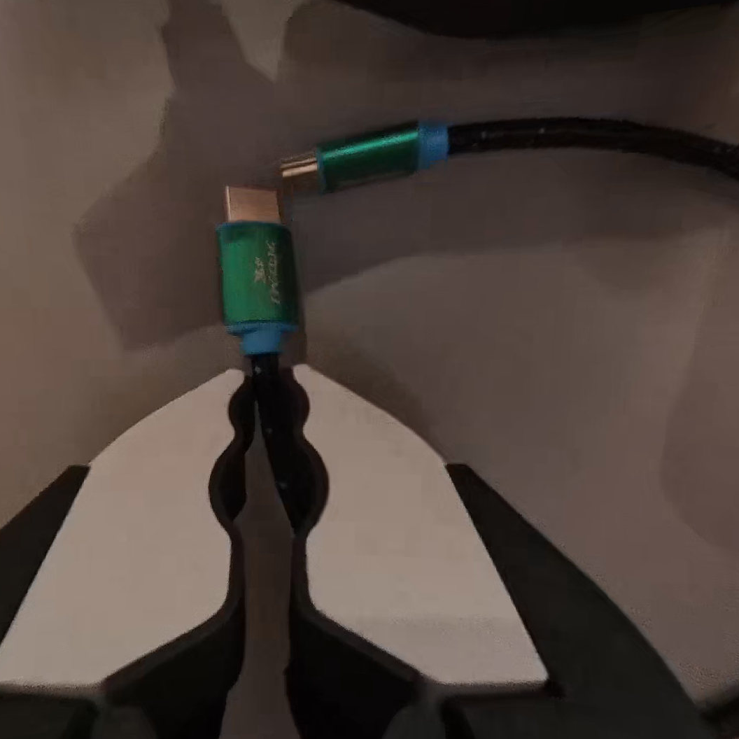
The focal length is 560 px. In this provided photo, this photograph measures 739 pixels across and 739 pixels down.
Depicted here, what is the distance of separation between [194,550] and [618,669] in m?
0.05

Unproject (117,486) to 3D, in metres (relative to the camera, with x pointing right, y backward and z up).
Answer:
(-0.041, -0.083, -0.019)

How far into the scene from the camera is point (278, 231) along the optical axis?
143 mm

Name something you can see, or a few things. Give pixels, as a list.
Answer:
- black braided HDMI cable [276,443]

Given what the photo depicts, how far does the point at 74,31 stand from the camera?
0.17 meters

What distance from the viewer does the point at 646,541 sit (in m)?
0.15

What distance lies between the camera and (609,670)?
0.07 m

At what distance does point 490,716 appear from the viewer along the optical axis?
0.06 metres

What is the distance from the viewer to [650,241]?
16.5 cm

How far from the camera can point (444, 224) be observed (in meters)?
0.16

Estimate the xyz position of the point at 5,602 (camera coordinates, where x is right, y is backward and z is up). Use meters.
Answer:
(-0.046, -0.062, -0.030)

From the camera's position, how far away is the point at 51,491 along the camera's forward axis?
8.0 cm
